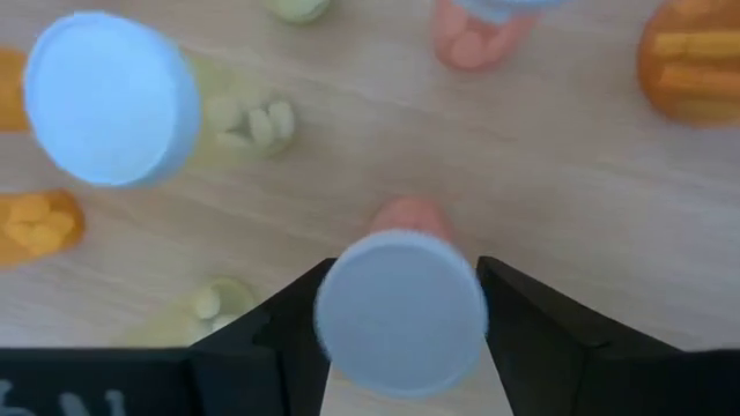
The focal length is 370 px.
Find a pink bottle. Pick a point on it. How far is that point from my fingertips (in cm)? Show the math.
Where the fingertips would meet: pixel (410, 274), depth ≈ 10.9 cm
Pink bottle: pixel (401, 311), depth ≈ 6.9 cm
Forward = object depth − fingertip depth = 6.9 − 10.9 = -4.0 cm
Right of the fingertips ≈ -0.5 cm
Down from the fingertips ≈ 0.0 cm
Distance = √(forward² + right² + down²) = √((-4.0)² + (-0.5)² + 0.0²) = 4.0 cm
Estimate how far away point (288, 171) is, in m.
0.128
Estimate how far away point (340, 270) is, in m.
0.068
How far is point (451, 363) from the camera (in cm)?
6.9
